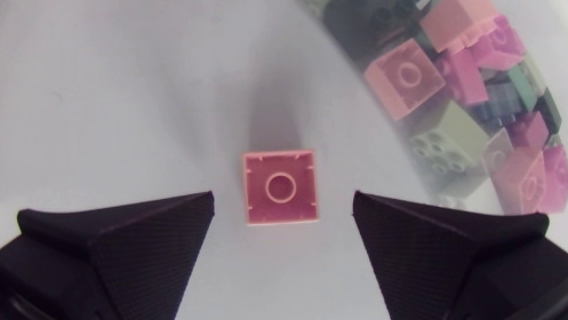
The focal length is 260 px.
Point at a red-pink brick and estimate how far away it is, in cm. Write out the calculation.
Pixel: (280, 186)
Endpoints: (277, 150), (282, 222)
Apparent size = sqrt((282 - 277)^2 + (222 - 150)^2) = 72 px
Actual size ≈ 3.1 cm
Distance from the camera = focal length * actual size / apparent size = 260 * 3.1 / 72 = 11.2 cm
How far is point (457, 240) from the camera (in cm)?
4.4
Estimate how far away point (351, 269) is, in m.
0.121
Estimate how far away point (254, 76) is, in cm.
14.2
